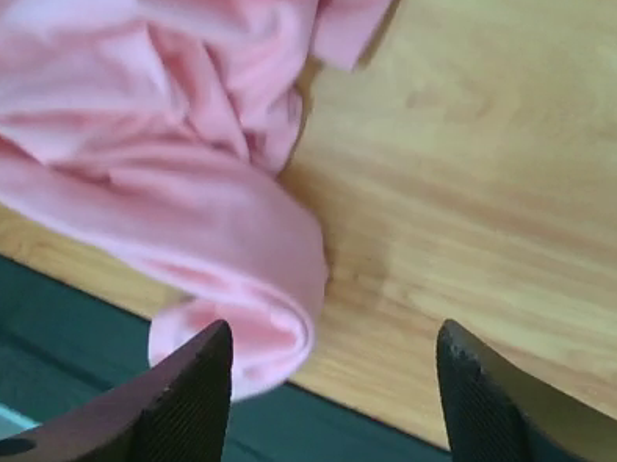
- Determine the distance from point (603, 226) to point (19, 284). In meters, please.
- 0.327 m
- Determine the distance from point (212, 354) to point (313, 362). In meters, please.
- 0.191 m
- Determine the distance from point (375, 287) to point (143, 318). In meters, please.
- 0.144 m
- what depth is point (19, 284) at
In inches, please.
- 14.8 in
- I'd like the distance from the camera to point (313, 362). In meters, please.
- 0.311 m
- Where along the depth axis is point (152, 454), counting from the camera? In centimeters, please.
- 8.8 cm
